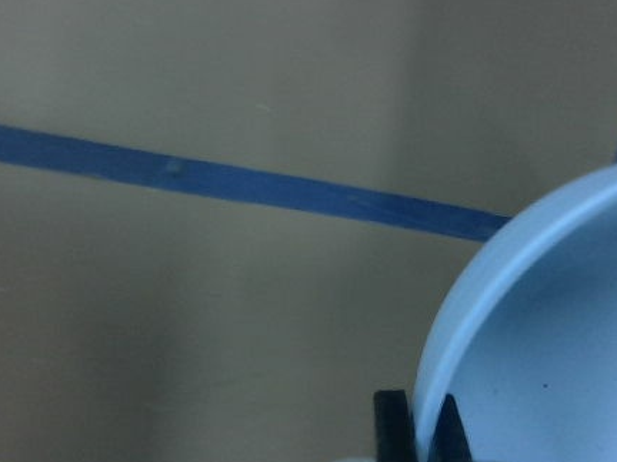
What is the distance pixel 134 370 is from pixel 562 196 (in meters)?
0.136

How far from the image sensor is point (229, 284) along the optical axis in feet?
0.671

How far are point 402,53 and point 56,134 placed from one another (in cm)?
10.1

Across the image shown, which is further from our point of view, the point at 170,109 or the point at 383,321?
the point at 383,321

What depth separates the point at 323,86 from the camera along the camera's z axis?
193mm

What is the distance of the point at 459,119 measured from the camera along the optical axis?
0.202 m

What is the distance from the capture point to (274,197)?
0.200m

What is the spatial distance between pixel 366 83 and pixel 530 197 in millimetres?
67

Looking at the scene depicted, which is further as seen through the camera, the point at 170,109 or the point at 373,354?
the point at 373,354

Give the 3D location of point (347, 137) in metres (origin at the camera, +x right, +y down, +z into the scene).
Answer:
(0.012, -0.028, 0.198)

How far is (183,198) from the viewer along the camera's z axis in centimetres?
19.5

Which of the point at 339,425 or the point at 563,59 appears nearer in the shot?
the point at 563,59

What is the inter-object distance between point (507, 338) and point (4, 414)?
0.151 m

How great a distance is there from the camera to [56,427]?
20.8cm

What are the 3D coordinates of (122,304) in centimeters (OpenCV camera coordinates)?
(-5.6, 2.2, 20.1)

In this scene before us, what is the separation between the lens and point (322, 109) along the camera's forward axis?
0.195 m

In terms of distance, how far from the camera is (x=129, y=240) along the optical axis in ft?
0.643

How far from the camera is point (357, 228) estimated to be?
0.206 m

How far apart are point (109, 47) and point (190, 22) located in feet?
0.075

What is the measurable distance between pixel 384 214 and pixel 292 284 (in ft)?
0.119

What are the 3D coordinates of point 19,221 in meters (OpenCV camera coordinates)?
(-0.081, -0.003, 0.190)
